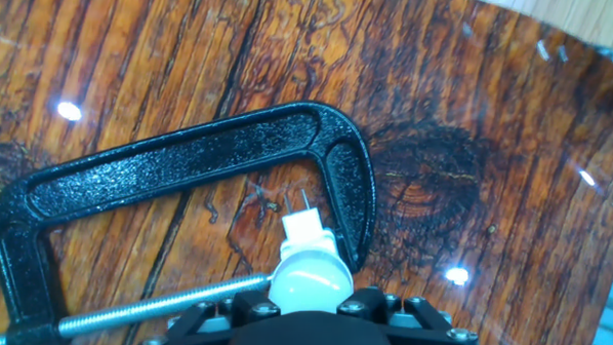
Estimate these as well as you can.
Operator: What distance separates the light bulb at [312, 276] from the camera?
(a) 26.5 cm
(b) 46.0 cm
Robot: (a)
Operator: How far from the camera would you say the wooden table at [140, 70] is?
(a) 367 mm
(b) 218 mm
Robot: (a)
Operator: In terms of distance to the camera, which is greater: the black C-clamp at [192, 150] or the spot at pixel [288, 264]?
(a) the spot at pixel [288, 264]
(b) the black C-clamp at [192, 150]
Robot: (b)
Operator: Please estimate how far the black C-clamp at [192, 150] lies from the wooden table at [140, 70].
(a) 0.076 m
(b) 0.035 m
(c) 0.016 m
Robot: (a)
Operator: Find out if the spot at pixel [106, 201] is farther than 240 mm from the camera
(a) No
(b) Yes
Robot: (b)
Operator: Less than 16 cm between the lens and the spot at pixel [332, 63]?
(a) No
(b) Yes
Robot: (a)
